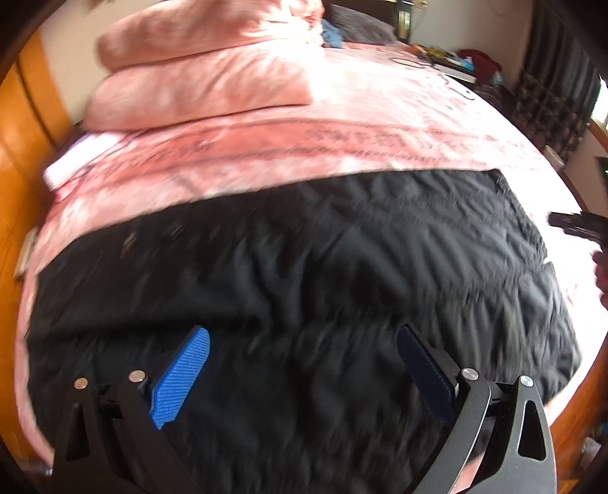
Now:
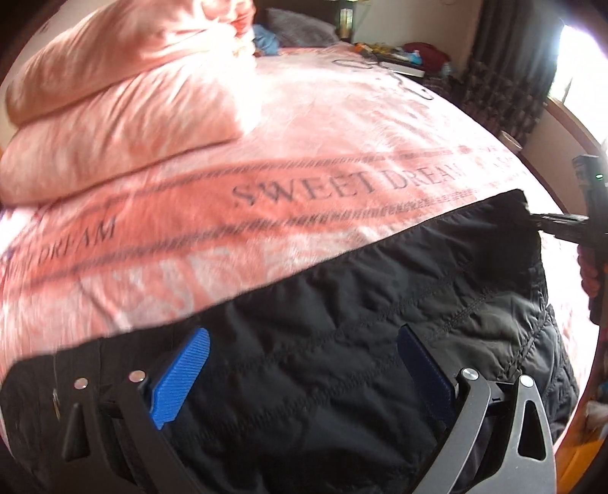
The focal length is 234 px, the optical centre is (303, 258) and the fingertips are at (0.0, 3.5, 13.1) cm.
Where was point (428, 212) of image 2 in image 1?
[444, 164]
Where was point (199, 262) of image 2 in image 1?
[281, 163]
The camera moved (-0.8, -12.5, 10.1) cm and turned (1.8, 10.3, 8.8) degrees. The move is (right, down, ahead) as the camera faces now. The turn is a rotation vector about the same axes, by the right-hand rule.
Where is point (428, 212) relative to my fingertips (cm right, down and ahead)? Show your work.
Match in image 1: (444, 164)
Lens distortion: too large to triangulate
Estimated depth ≈ 28.1 cm
Right of the camera ≈ 16.9 cm
Down from the camera ≈ -6.2 cm
Offset = (right, down, depth) - fingertips = (16.9, -6.2, 28.1) - (0.0, 3.5, 13.1) = (16.9, -9.7, 15.0) cm
Between the fingers? no
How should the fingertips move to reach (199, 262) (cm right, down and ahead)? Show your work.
Match in image 1: (281, 163)
Lens distortion: too large to triangulate
Estimated depth ≈ 22.1 cm
Right of the camera ≈ -10.6 cm
Down from the camera ≈ 0.4 cm
Offset = (right, down, depth) - fingertips = (-10.6, 0.4, 22.1) - (0.0, 3.5, 13.1) = (-10.6, -3.1, 9.0) cm
Between the fingers? no
